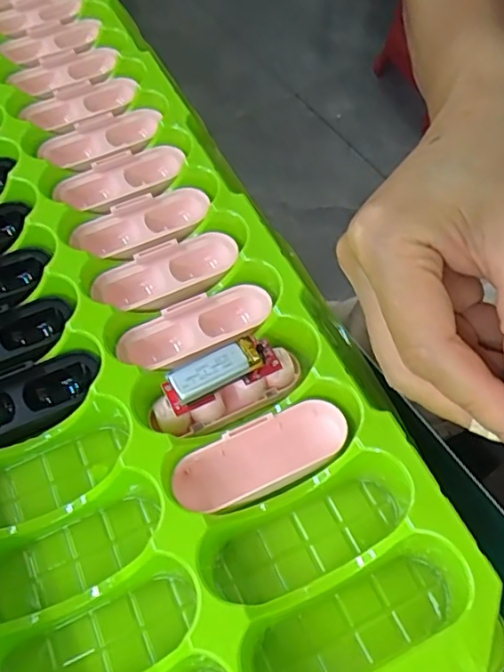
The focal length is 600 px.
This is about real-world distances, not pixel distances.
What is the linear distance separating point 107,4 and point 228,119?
1132mm

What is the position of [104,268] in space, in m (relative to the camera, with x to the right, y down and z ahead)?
(-0.064, -0.029, 0.262)

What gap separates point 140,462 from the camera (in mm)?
205

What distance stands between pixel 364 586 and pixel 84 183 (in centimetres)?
21.9

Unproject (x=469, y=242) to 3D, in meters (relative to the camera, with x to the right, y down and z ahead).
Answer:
(0.066, -0.028, 0.184)

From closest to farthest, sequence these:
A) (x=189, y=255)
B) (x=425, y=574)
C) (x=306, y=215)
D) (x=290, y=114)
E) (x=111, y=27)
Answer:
(x=425, y=574) → (x=189, y=255) → (x=111, y=27) → (x=306, y=215) → (x=290, y=114)

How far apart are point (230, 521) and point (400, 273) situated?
0.099 m

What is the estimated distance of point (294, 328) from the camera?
23.7 cm

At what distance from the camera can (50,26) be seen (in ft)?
1.178

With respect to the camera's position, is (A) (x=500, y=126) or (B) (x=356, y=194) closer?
(A) (x=500, y=126)

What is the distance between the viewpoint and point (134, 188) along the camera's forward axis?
0.292m

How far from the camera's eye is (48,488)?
0.227m

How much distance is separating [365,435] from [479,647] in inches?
2.75

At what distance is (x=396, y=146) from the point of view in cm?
147.1

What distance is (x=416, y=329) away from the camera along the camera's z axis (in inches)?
6.98

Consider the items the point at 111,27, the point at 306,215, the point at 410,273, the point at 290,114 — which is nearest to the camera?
the point at 410,273

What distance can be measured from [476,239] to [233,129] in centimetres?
132.7

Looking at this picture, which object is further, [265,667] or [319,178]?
[319,178]

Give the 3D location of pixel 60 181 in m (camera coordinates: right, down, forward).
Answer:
(-0.092, -0.074, 0.292)

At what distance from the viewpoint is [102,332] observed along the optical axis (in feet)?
0.775

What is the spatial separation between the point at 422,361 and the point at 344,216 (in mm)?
1173

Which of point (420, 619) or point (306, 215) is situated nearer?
point (420, 619)

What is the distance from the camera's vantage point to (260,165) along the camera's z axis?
4.523 feet
